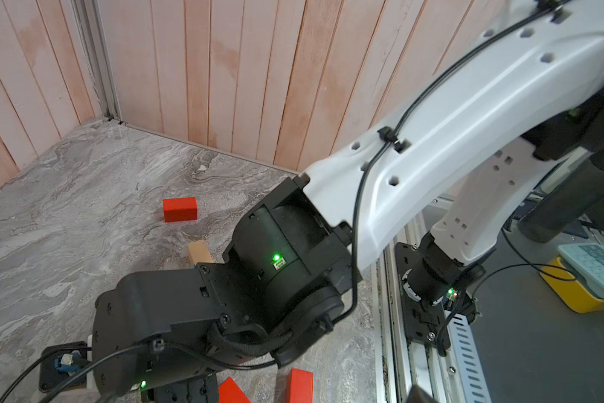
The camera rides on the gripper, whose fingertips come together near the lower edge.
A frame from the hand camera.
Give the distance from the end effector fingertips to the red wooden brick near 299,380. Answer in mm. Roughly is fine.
approx. 299 millimeters
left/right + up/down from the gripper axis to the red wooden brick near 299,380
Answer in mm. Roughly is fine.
right by 48 millimeters; down by 228 millimeters
